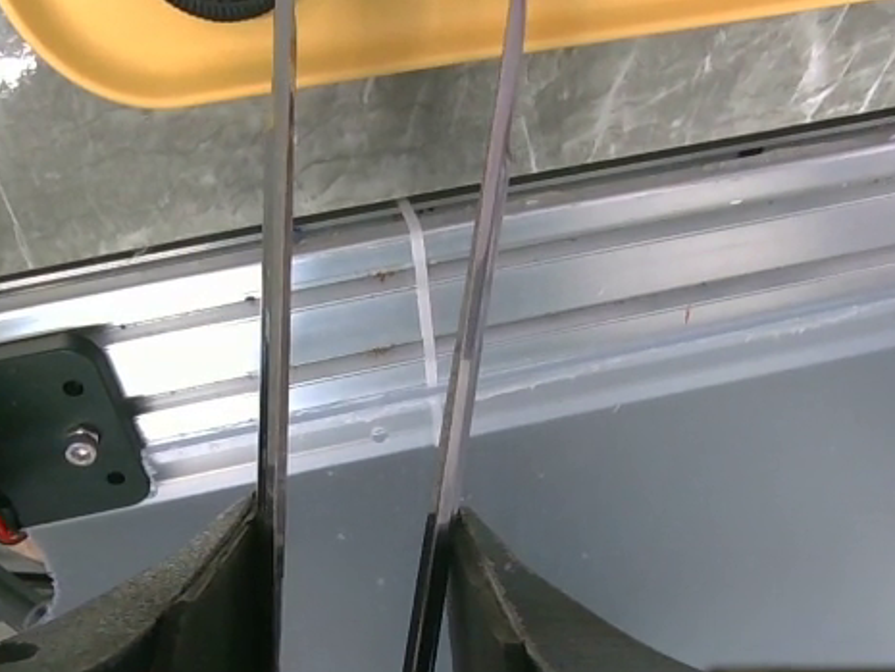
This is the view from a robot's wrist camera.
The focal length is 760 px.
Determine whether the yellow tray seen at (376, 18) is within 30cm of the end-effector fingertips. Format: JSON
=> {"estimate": true}
